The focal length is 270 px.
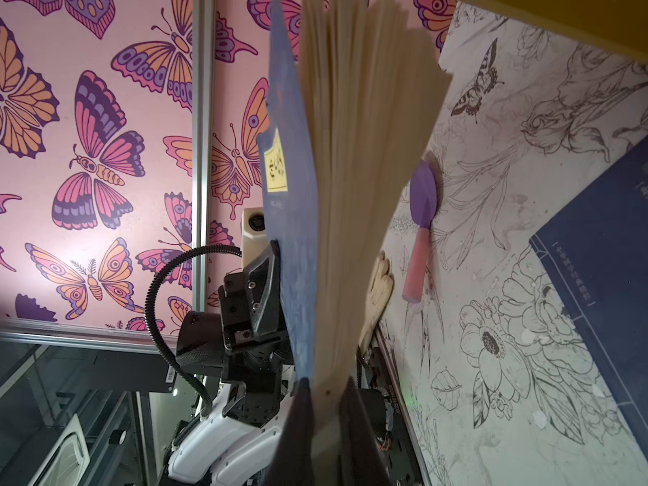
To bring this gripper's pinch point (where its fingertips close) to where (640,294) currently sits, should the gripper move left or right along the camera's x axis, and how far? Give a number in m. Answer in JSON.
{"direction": "right", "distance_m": 0.185}

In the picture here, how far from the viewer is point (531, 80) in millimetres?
262

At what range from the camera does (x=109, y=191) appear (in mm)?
571

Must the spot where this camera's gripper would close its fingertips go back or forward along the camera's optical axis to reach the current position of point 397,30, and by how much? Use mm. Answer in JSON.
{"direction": "back", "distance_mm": 30}

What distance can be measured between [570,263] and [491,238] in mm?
89

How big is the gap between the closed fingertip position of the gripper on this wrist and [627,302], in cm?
19.7

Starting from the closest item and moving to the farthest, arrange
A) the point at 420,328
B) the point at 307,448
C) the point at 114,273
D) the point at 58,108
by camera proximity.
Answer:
the point at 307,448 < the point at 420,328 < the point at 58,108 < the point at 114,273

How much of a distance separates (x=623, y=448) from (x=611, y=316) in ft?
0.24

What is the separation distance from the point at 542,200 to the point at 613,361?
12.3cm

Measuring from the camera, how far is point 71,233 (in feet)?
2.00

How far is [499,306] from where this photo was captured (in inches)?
10.50

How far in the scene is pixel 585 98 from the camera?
21.2 centimetres

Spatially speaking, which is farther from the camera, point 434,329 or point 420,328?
point 420,328

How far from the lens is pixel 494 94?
1.010ft

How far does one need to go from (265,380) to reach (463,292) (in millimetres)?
255

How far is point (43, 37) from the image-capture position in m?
0.45

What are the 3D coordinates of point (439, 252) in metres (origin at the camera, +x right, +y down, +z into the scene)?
(0.158, 0.012, 0.375)

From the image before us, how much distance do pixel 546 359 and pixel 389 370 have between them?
0.29 meters

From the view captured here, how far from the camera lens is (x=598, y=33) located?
0.510 feet

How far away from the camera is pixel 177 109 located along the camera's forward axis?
509 mm

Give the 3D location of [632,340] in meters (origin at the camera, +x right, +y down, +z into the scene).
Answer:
(0.181, 0.053, 0.161)

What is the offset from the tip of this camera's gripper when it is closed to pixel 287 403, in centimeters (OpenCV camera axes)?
(-5.3, 17.2, 31.3)

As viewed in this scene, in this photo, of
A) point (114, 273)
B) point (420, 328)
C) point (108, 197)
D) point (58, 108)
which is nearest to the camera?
point (420, 328)

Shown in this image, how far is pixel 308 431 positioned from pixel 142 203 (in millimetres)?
655

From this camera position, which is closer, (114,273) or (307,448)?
(307,448)

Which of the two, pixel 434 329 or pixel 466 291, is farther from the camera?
pixel 434 329

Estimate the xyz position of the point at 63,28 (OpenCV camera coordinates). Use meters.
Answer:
(-0.432, -0.334, 0.447)
